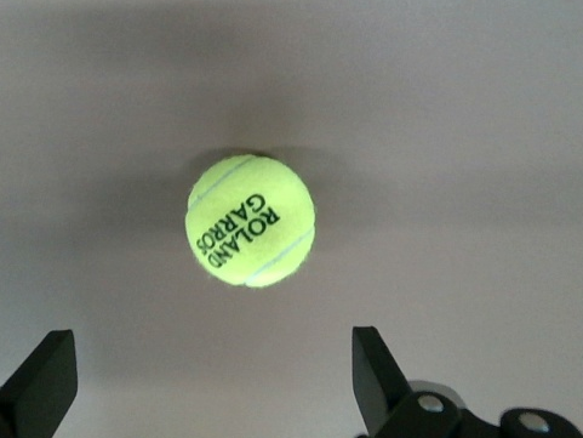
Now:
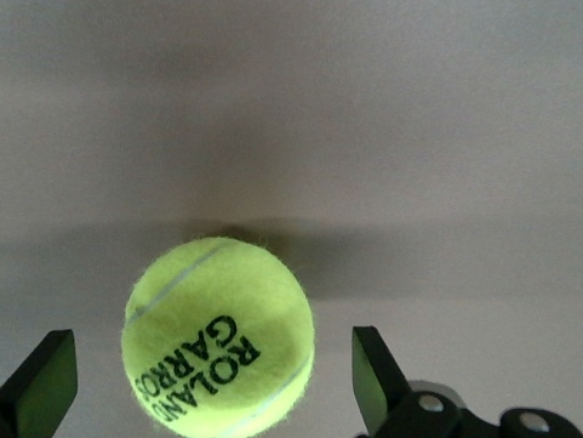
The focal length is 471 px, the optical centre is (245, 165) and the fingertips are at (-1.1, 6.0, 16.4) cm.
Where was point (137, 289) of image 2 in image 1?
[197, 185]
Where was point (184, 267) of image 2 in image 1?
[229, 169]
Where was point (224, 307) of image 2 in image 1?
[256, 190]
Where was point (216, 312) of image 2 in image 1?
[251, 192]
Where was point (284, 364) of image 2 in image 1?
[295, 228]
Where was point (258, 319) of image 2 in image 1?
[279, 200]
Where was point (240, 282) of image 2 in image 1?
[267, 176]
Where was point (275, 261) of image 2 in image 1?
[290, 169]
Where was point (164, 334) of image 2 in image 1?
[218, 206]
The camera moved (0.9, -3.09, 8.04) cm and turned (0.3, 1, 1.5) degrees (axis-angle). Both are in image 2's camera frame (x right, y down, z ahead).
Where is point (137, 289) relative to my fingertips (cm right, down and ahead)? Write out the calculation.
Match in image 1: (197, 185)
Lens distortion: small
Corrected for the turn = (197, 185) rotated by (-0.3, -1, -1.5) degrees = (189, 189)
Shift in y = 189 - 289 = -100 px
Pixels from centre = 189 - 165 = 24 px
Depth = (focal length * move down - pixels from centre * move ahead) / shift = (471 * (-3.09) - 24 * 8.04) / (-100) = (-1455.39 - 192.96) / (-100) = -1648.35 / (-100) = 16.5 cm
Right of the camera = (x - centre x) * depth / focal length = (137 - 245) * 16.5 / 471 = -3.8 cm
Down from the camera = (y - centre y) * depth / focal length = (289 - 165) * 16.5 / 471 = 4.3 cm
From the fingertips = (right, down, depth) - fingertips = (-3.8, 4.3, 16.5) - (-1.1, 6.0, 16.4) = (-2.7, -1.7, 0.1) cm
Between the fingers? maybe
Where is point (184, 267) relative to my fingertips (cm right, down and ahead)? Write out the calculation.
Match in image 1: (229, 169)
Lens distortion: small
Corrected for the turn = (229, 169) rotated by (-0.3, -1, -1.5) degrees = (221, 172)
Shift in y = 172 - 267 = -95 px
Pixels from centre = 172 - 165 = 7 px
Depth = (focal length * move down - pixels from centre * move ahead) / shift = (471 * (-3.09) - 7 * 8.04) / (-95) = (-1455.39 - 56.28) / (-95) = -1511.67 / (-95) = 15.9 cm
Right of the camera = (x - centre x) * depth / focal length = (184 - 245) * 15.9 / 471 = -2.1 cm
Down from the camera = (y - centre y) * depth / focal length = (267 - 165) * 15.9 / 471 = 3.4 cm
From the fingertips = (right, down, depth) - fingertips = (-2.1, 3.4, 15.9) - (-1.1, 6.0, 16.4) = (-1.0, -2.6, -0.5) cm
Between the fingers? no
